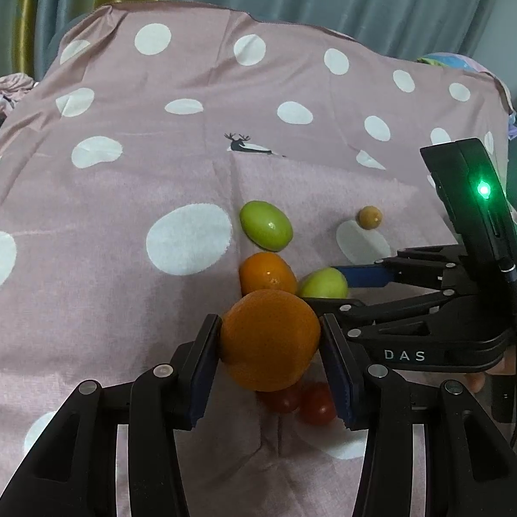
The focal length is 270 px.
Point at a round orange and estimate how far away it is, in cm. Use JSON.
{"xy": [269, 331], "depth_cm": 9.5}
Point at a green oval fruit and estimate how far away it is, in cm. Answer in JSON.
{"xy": [265, 224], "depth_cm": 21.9}
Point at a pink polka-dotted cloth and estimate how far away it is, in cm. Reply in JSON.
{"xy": [90, 250], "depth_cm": 17.9}
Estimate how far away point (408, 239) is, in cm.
29.2
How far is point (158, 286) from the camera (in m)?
0.169
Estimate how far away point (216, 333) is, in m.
0.103
